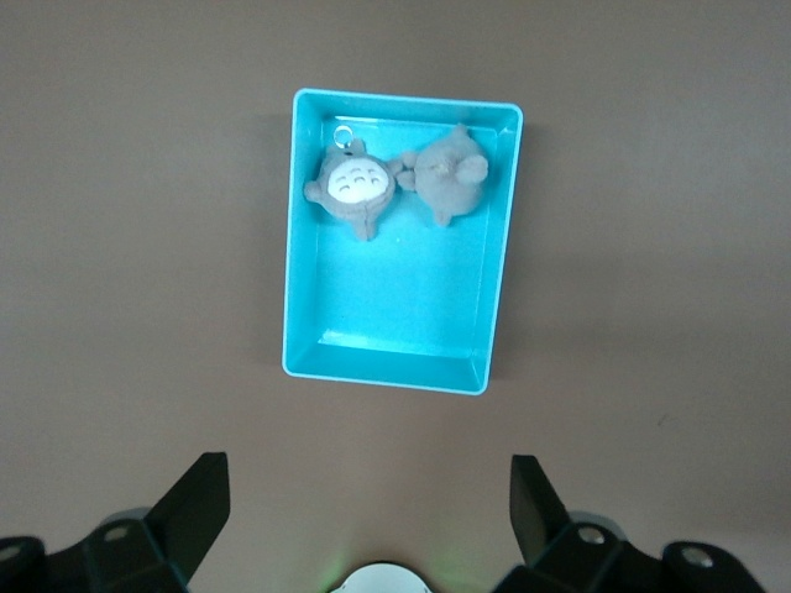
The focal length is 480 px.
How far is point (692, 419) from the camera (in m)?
0.66
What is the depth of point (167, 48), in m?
0.59
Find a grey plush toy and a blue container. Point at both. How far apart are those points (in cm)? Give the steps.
Grey plush toy: pixel (355, 184), depth ≈ 54.7 cm
Blue container: pixel (393, 309), depth ≈ 64.9 cm
Difference in the image plane ≈ 15.0 cm
Depth difference = 64.9 - 54.7 = 10.2 cm
Distance = √(difference in the image plane² + depth difference²) = √(15.0² + 10.2²) = 18.1 cm
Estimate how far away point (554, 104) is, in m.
0.58
